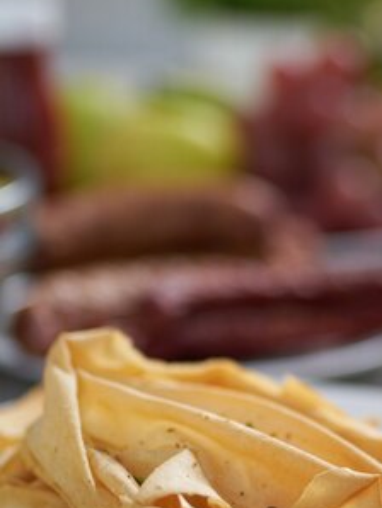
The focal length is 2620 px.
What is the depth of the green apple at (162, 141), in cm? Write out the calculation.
Edge pixels: (61, 135), (240, 122)
Real span ≈ 7.4 cm
Span in the image = sqrt((240 - 61)^2 + (135 - 122)^2) = 179 px
Distance = focal length * real span / span in the image = 2620 * 7.4 / 179 = 108.3 cm
